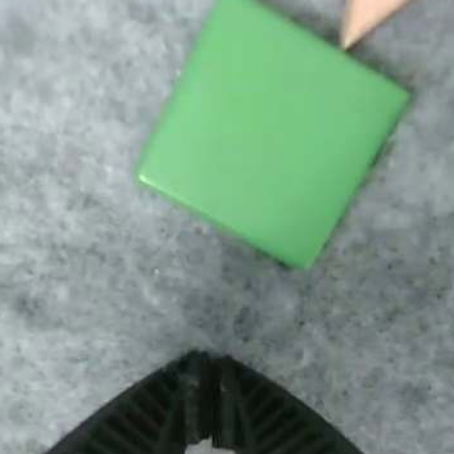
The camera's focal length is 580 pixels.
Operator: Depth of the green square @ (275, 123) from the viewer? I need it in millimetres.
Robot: 95 mm
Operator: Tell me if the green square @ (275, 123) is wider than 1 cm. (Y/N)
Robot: Y
